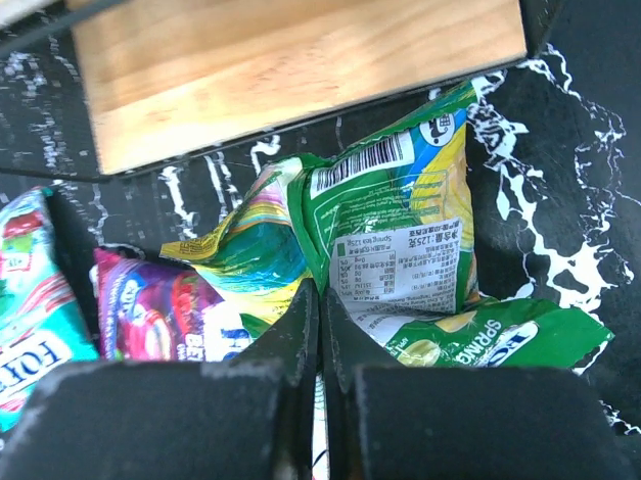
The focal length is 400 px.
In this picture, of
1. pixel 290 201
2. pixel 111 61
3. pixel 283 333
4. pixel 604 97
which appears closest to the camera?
pixel 283 333

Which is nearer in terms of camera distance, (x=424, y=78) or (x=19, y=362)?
(x=424, y=78)

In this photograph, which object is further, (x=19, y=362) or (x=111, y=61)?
(x=19, y=362)

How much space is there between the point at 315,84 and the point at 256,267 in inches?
5.14

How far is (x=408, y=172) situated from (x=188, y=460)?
0.13 meters

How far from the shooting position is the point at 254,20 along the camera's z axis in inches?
9.62

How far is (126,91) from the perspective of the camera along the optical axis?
0.28 metres

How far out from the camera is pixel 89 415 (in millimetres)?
32

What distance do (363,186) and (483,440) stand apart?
12.4 centimetres

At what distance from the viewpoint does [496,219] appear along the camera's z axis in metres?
0.22

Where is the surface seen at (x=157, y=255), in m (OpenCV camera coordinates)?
(-0.123, 0.012, 0.303)

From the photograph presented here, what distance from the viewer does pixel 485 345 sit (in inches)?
5.74

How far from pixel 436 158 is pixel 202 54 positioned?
0.18 meters

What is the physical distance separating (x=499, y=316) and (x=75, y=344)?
0.30 m

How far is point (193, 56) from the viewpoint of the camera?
0.855 ft

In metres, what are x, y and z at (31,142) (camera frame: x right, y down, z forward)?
(-0.243, -0.082, 0.336)

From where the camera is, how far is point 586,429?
31mm

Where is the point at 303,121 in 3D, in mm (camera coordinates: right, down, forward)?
(-11, -75, 254)

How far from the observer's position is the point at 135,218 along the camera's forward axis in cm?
30.7

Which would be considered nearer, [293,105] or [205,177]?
[293,105]

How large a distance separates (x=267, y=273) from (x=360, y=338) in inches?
2.74

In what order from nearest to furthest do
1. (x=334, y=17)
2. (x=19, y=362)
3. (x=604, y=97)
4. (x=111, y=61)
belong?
1. (x=604, y=97)
2. (x=334, y=17)
3. (x=111, y=61)
4. (x=19, y=362)

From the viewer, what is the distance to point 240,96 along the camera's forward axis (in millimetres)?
252
